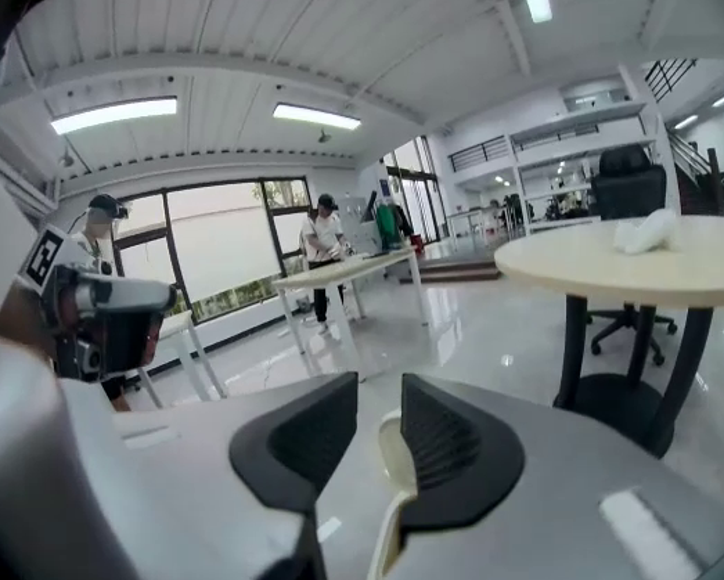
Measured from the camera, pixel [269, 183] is 357 cm away.
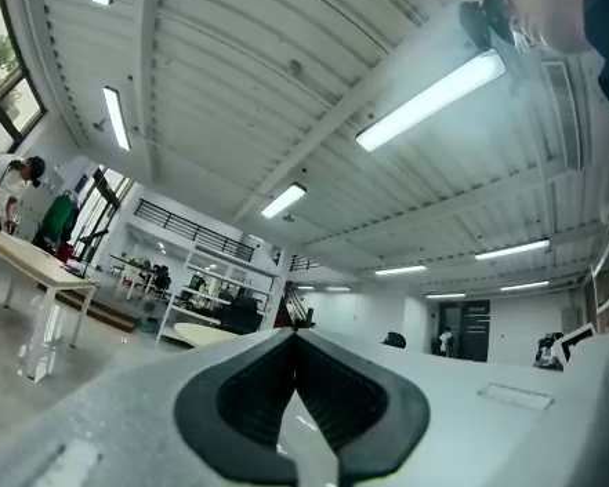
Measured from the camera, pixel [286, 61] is 136 cm away.
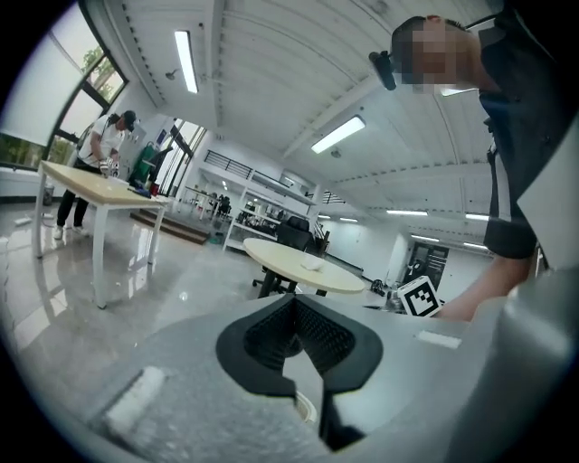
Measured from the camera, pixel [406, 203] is 329 cm away.
